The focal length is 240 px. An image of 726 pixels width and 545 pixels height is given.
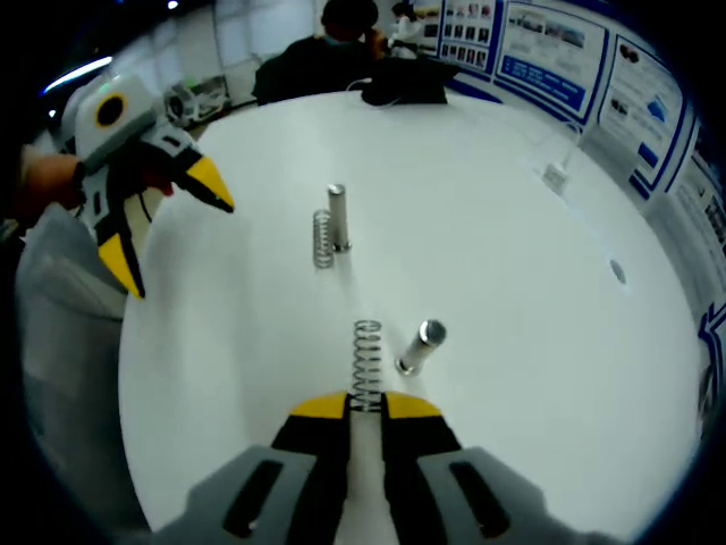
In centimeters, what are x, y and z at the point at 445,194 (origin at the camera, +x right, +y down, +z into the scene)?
(8.3, -9.1, 23.3)

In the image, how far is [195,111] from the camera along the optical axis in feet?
4.669

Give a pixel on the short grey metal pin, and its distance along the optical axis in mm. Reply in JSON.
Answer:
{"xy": [420, 346], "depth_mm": 96}

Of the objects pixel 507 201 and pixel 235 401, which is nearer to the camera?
pixel 235 401

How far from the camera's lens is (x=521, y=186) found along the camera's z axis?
259 millimetres

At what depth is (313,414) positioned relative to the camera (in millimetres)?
77

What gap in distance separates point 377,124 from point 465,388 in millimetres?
398

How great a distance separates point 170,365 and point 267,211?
165 millimetres

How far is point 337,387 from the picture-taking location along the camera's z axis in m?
0.131

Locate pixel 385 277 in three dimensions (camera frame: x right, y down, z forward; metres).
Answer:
(0.013, -0.002, 0.174)

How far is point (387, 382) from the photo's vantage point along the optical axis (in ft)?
0.438

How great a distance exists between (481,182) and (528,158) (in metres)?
0.200

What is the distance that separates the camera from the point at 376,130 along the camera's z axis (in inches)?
12.86

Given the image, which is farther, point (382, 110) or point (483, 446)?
point (382, 110)

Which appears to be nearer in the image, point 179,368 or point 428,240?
point 179,368

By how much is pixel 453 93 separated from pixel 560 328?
3465 mm

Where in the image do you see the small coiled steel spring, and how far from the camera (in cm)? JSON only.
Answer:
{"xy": [363, 361], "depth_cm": 14.0}

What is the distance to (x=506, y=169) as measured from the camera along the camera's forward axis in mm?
283

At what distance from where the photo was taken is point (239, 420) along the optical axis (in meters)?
0.115
